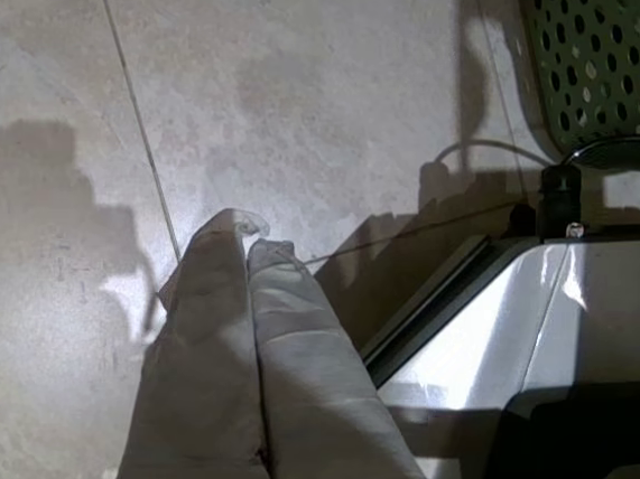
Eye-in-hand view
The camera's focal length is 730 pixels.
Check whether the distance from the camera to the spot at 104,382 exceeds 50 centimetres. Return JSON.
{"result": true}

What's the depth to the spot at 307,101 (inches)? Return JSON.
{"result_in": 27.9}

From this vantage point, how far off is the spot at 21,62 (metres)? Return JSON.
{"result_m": 0.641}

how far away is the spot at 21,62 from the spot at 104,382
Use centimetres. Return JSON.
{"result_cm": 31.0}

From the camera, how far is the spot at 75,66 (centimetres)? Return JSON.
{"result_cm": 65.4}

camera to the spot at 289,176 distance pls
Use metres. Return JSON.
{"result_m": 0.707}

